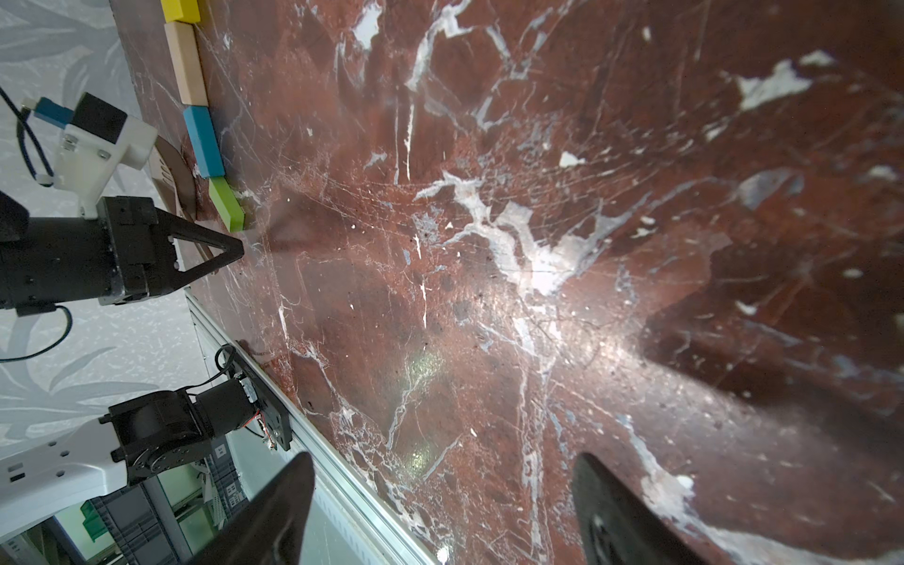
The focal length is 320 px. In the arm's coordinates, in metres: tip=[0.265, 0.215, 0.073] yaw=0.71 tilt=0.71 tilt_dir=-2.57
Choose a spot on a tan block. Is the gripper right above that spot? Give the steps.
Tan block: at (180, 32)
Where the gripper would land: (541, 360)
Error right in the picture: about -0.345 m
Error up in the picture: about 0.171 m
Picture right, in the arm's axes = (cos(yaw), sin(yaw)) = (cos(0.71), sin(0.71)) = (0.758, 0.652)
Picture up, in the arm's axes = (-sin(yaw), cos(yaw)) = (-0.652, 0.758)
Move = error right * picture right + error up * picture up = -0.345 * (0.758, 0.652) + 0.171 * (-0.652, 0.758) = (-0.373, -0.095) m
Target = tip + move = (0.265, 0.215) + (-0.373, -0.095) = (-0.108, 0.120) m
Length of the move = sqrt((-0.373)^2 + (-0.095)^2) = 0.385 m
Lined up (within 0.02 m)? 0.385 >= 0.02, so no
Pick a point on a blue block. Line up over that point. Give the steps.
Blue block: at (196, 114)
Where the gripper would land: (541, 360)
Error right in the picture: about -0.352 m
Error up in the picture: about 0.111 m
Picture right, in the arm's axes = (cos(yaw), sin(yaw)) = (cos(0.71), sin(0.71)) = (0.758, 0.652)
Picture up, in the arm's axes = (-sin(yaw), cos(yaw)) = (-0.652, 0.758)
Move = error right * picture right + error up * picture up = -0.352 * (0.758, 0.652) + 0.111 * (-0.652, 0.758) = (-0.339, -0.145) m
Target = tip + move = (0.265, 0.215) + (-0.339, -0.145) = (-0.074, 0.070) m
Length of the move = sqrt((-0.339)^2 + (-0.145)^2) = 0.369 m
Already lined up (within 0.02 m)? 0.369 >= 0.02, so no
